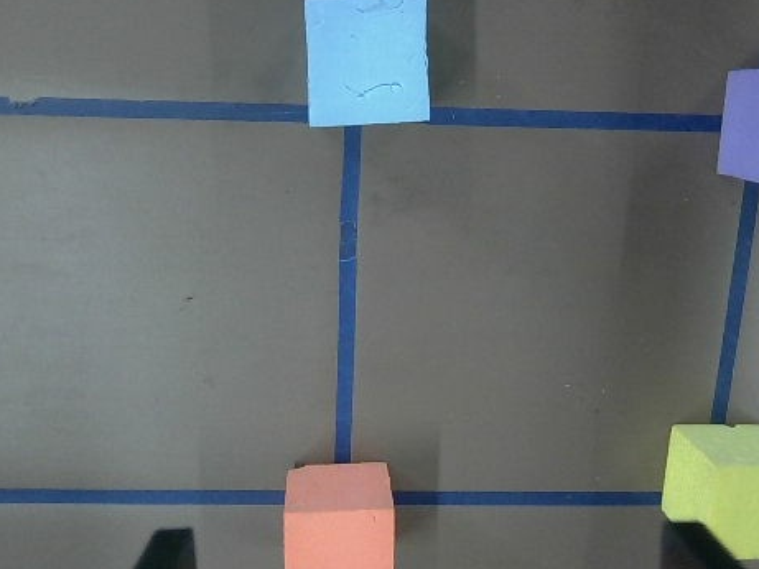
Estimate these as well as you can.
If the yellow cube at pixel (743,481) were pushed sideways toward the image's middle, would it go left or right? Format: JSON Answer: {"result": "left"}
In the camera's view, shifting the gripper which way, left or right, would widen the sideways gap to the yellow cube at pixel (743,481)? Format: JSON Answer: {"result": "left"}
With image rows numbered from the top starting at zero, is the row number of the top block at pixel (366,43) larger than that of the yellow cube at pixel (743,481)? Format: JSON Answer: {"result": "no"}
